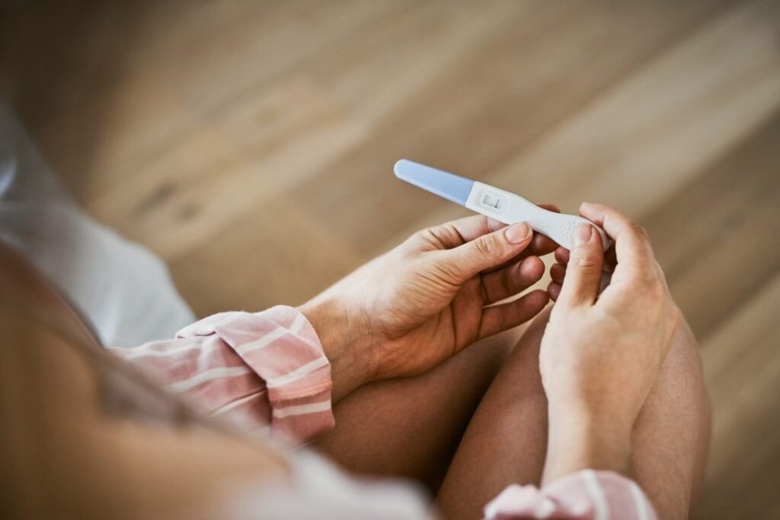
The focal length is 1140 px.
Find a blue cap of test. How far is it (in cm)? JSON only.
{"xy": [434, 181], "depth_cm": 71.0}
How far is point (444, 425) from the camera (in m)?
0.64
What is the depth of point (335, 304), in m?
0.67
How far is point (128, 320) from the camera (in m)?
0.73
